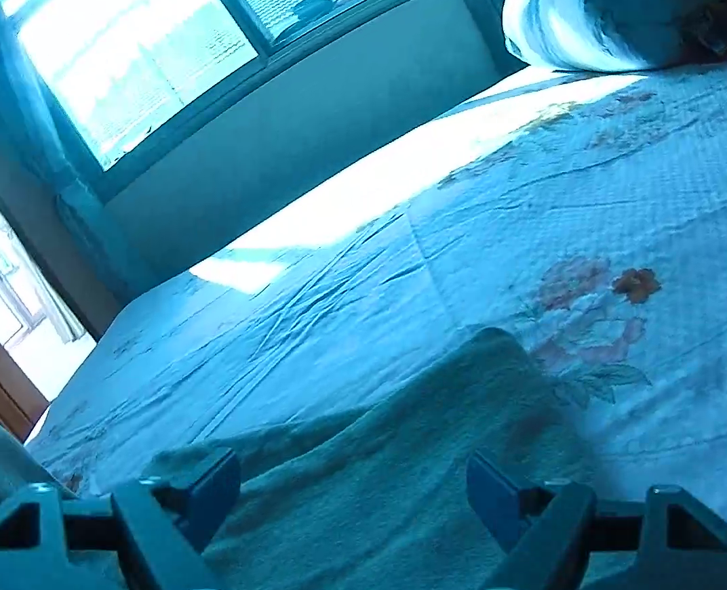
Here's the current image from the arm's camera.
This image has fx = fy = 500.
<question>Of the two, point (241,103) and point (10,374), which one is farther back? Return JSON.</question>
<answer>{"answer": "point (10,374)"}</answer>
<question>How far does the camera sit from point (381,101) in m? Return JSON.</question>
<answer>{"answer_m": 1.76}</answer>
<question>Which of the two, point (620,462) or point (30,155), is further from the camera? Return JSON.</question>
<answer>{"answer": "point (30,155)"}</answer>
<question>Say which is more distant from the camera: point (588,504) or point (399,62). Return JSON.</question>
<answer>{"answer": "point (399,62)"}</answer>
